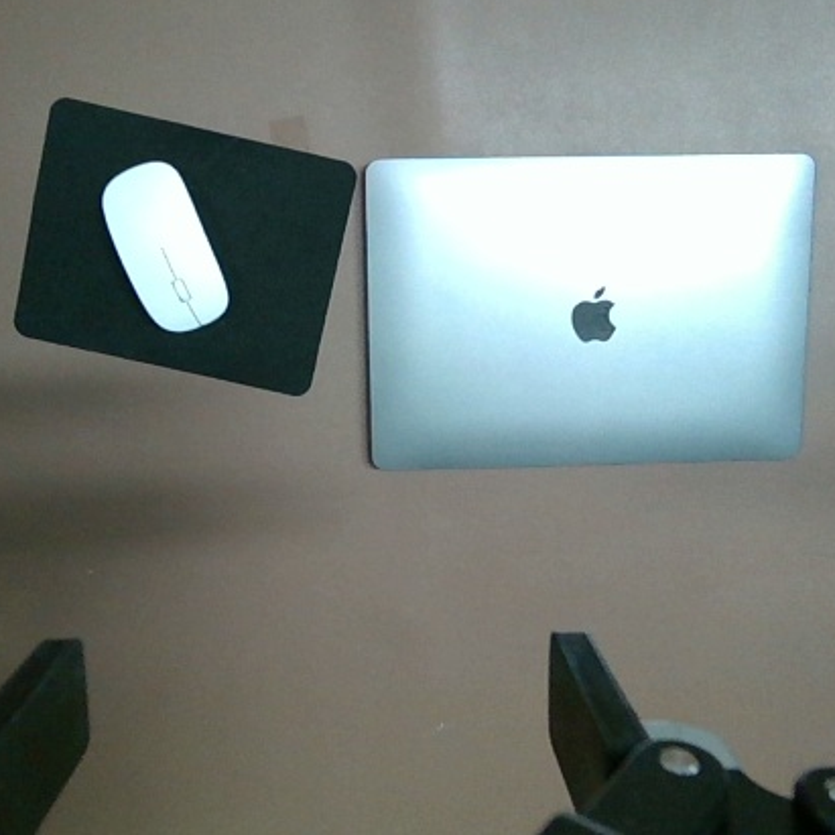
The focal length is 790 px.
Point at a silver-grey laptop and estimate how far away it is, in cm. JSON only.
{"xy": [575, 311], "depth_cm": 53.7}
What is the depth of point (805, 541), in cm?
57.0
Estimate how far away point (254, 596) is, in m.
0.565
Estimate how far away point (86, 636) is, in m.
0.566
